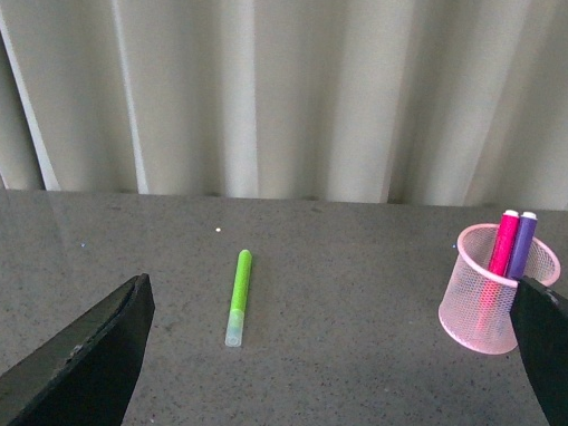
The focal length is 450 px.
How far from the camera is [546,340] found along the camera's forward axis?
8.8cm

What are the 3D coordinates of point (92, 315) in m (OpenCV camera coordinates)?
(-0.036, 0.019, 0.083)

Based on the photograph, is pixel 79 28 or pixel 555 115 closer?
pixel 79 28

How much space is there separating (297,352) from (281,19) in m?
0.37

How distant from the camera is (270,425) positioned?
1.195 feet

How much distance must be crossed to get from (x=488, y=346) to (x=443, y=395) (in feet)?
0.25

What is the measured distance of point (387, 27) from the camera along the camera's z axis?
511 millimetres

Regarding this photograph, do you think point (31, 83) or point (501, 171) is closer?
point (31, 83)

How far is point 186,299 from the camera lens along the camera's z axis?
0.48 metres

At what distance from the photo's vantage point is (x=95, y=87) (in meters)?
0.60

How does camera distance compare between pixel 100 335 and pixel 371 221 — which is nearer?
pixel 100 335

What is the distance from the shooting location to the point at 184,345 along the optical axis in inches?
16.90

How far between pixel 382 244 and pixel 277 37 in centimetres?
29.0

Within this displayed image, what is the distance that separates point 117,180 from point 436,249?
48.3 centimetres

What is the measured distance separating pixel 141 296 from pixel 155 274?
43.5cm

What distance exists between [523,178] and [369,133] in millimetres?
267

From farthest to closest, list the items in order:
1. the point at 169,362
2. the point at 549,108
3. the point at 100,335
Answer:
the point at 549,108, the point at 169,362, the point at 100,335

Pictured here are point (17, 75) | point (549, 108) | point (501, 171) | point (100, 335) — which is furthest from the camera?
point (501, 171)

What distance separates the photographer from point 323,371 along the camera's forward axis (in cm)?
40.9

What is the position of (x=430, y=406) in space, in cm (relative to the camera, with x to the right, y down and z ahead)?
(12.6, 16.6, 38.4)

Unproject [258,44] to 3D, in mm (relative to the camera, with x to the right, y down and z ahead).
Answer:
(-30, -200, 521)

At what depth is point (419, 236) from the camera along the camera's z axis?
596 millimetres

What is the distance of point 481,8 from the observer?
0.51m
